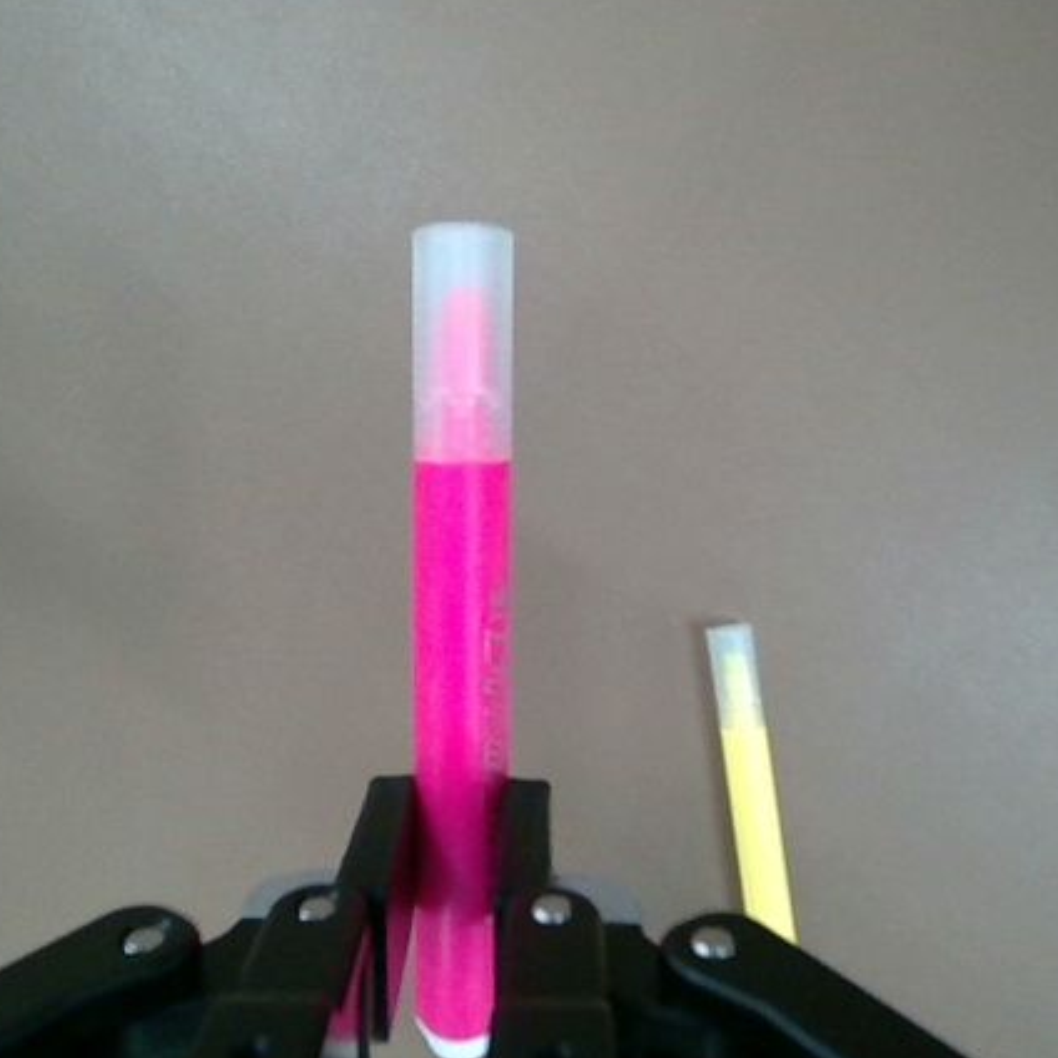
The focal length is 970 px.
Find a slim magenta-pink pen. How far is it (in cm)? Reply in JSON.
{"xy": [457, 260], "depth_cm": 13.8}
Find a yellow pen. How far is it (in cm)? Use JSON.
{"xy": [747, 747], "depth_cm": 33.2}
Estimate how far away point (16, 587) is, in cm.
32.9
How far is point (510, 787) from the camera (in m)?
0.152
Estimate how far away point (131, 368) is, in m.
0.328
